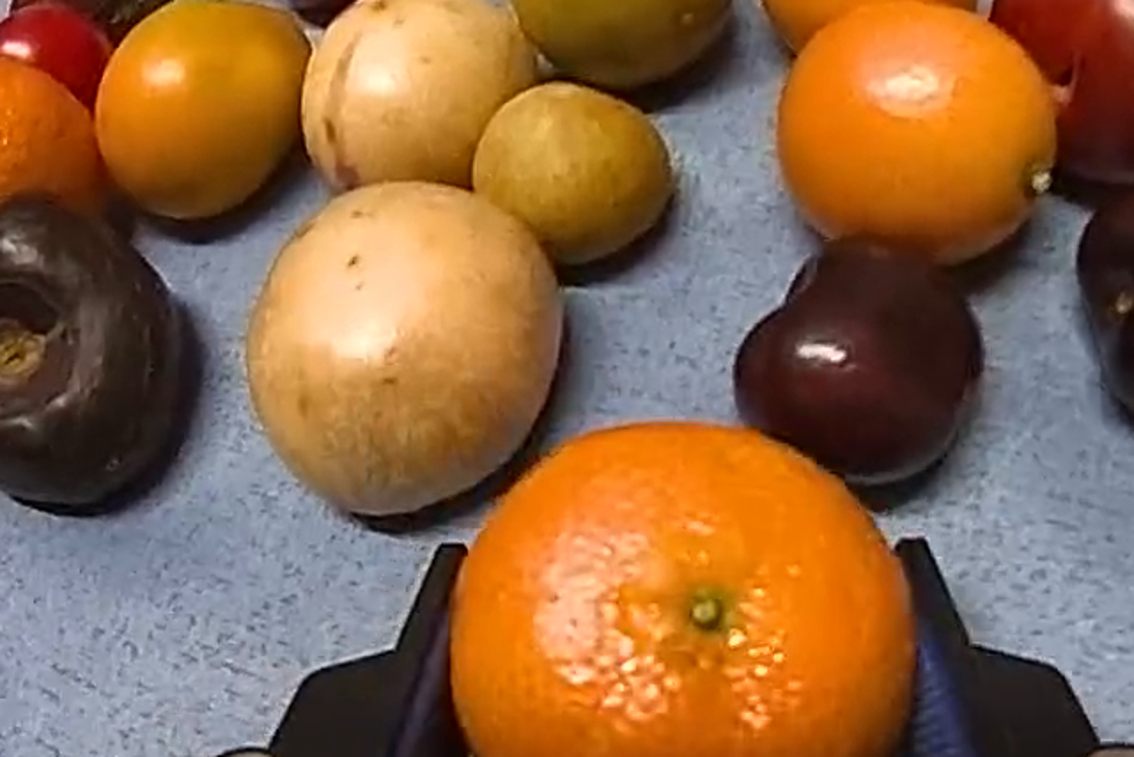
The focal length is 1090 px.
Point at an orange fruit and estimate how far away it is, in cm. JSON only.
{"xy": [679, 623], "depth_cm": 9.1}
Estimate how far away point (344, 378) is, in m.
0.127
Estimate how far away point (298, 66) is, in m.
0.176
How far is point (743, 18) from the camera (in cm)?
19.5
